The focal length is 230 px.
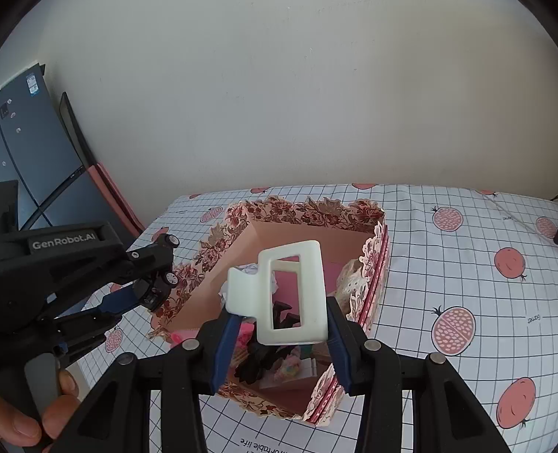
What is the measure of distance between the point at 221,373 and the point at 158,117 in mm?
919

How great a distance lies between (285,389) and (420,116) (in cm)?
55.0

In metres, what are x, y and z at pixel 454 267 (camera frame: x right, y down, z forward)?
(0.263, 0.056, 0.262)

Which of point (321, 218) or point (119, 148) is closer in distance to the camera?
point (321, 218)

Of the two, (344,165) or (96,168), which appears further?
(96,168)

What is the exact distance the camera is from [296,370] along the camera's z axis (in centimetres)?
18.2

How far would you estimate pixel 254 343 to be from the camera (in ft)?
0.721

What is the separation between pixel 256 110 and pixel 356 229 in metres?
0.450

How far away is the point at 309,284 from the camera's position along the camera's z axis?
10.5 cm

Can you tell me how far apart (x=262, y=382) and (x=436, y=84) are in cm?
59.5

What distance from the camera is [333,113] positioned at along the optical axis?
0.478 metres

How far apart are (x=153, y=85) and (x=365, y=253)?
867 mm

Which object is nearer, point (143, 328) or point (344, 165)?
point (143, 328)

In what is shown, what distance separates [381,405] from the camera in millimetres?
42

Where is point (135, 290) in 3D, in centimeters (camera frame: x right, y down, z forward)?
(-11.1, 4.8, 14.5)

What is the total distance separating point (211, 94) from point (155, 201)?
801 mm

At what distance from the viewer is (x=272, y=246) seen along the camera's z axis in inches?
16.11

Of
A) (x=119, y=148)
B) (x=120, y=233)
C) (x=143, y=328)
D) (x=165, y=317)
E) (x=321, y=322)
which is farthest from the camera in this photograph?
(x=120, y=233)

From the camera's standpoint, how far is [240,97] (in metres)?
0.547

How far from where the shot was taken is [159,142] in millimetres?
806

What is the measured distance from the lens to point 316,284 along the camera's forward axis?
10.4cm

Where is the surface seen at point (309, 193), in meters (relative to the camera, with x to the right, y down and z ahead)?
(0.073, -0.080, 0.543)

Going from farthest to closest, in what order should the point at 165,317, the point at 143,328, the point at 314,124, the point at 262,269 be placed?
the point at 314,124 → the point at 143,328 → the point at 165,317 → the point at 262,269
